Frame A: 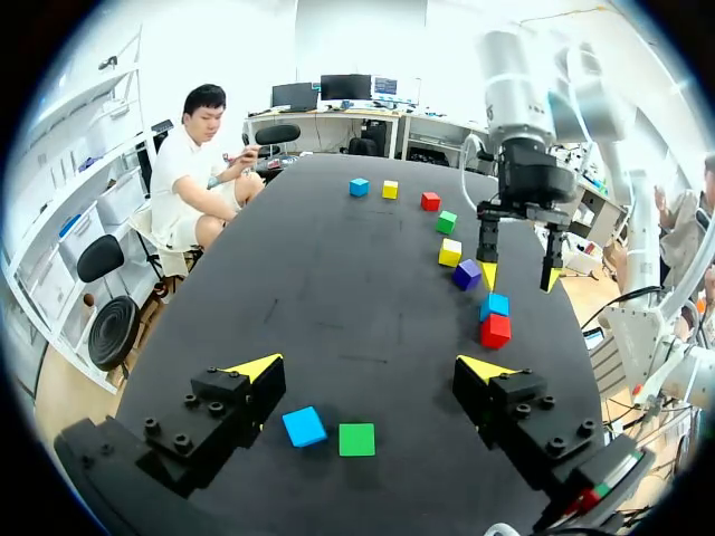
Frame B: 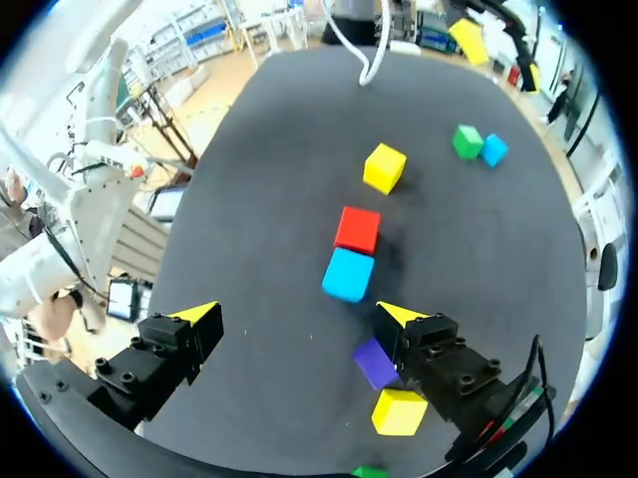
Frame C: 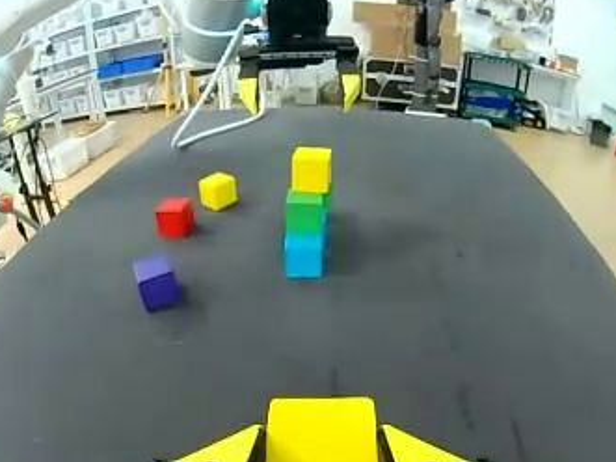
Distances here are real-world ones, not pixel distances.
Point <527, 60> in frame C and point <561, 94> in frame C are five hundred ninety-three millimetres apart.
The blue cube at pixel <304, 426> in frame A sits one hundred sixty-seven millimetres from the camera.
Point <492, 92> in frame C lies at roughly three thousand six hundred fifty-six millimetres from the camera.
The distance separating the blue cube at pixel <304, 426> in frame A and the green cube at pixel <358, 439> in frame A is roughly forty-seven millimetres.
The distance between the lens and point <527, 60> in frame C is three thousand eight hundred fifteen millimetres.
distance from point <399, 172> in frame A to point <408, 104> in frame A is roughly two thousand four hundred millimetres
